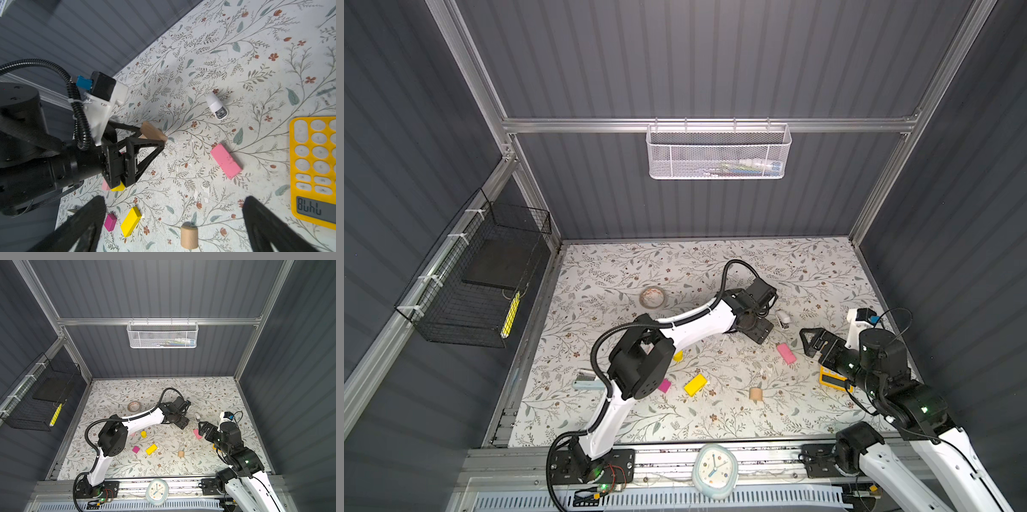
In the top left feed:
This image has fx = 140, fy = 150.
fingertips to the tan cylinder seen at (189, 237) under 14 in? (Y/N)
Y
